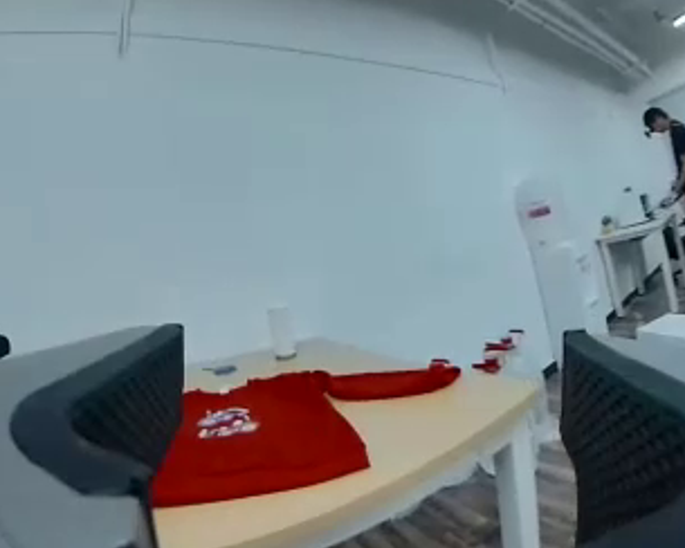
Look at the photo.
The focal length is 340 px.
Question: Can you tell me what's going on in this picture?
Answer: A gripper's two dark, textured fingers frame a red long-sleeved top spread on a table in a white-walled room, with a person standing at another table in the background.

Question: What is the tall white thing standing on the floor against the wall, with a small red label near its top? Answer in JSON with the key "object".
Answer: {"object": "a tall white appliance that looks like a water dispenser"}

Question: As seen in the photo, which lies farther from the camera: the spot at pixel (340, 72) or the spot at pixel (135, 313)?
Answer: The spot at pixel (340, 72).

Question: How far back from the lens is the spot at pixel (315, 7) (m)?
Answer: Approximately 1.54 m.

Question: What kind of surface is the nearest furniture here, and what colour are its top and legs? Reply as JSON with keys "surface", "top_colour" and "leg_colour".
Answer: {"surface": "table", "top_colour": "light wood", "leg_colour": "white"}

Question: Need depth of the counter located at (412, 441) from the camera. (Unit: m)
Answer: Approximately 0.50 m.

